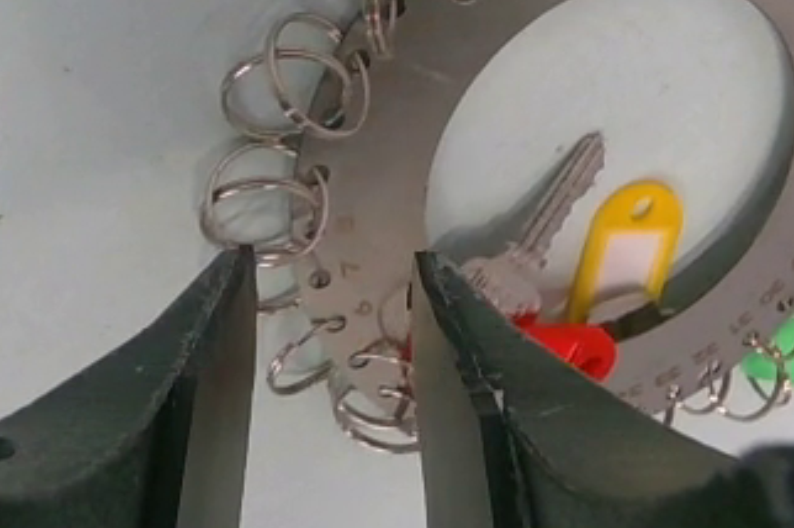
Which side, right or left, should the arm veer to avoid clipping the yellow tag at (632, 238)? left
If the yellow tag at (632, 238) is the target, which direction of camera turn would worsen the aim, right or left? left
